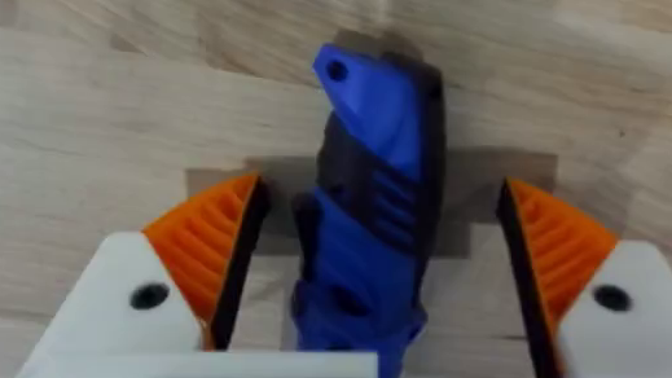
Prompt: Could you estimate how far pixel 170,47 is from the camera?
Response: about 183 mm

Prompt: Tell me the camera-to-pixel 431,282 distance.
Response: about 218 mm

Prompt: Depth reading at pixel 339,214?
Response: about 166 mm

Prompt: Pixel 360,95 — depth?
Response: about 175 mm

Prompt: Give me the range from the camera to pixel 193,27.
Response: about 180 mm

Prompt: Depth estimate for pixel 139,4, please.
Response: about 178 mm

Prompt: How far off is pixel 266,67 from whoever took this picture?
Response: about 184 mm

